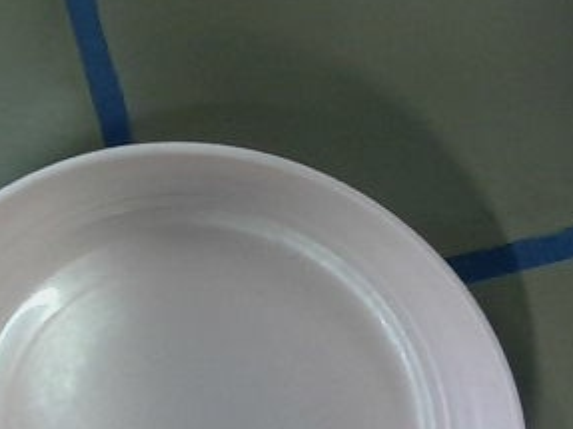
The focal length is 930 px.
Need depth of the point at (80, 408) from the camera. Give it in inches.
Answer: 11.9in.
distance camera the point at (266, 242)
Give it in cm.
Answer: 29.0cm.
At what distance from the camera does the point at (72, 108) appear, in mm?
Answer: 296mm.
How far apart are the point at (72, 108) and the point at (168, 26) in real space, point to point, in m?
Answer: 0.041m.
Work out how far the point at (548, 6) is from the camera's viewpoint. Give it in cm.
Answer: 29.5cm.
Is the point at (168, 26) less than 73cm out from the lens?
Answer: Yes.
